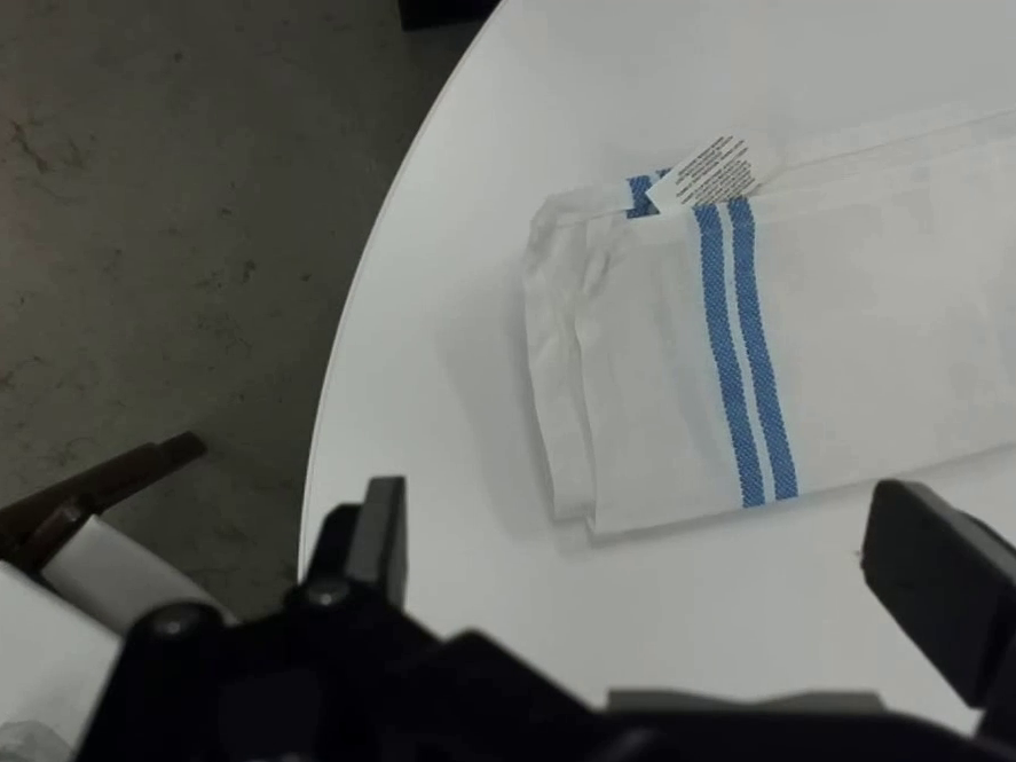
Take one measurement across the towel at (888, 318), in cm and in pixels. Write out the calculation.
Real span ≈ 15.4 cm
Edge pixels: (843, 134), (925, 466)
Span in pixels = √((925 - 843)² + (466 - 134)²) = 342 px
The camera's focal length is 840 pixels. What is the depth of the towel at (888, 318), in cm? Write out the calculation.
Distance = focal length · real span / span in pixels = 840 · 15.4 / 342 = 37.8 cm
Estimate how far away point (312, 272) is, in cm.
111.1
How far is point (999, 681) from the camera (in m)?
0.09
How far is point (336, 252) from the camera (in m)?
1.11
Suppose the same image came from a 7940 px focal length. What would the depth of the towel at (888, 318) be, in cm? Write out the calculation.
Distance = focal length · real span / span in pixels = 7940 · 15.4 / 342 = 357.5 cm
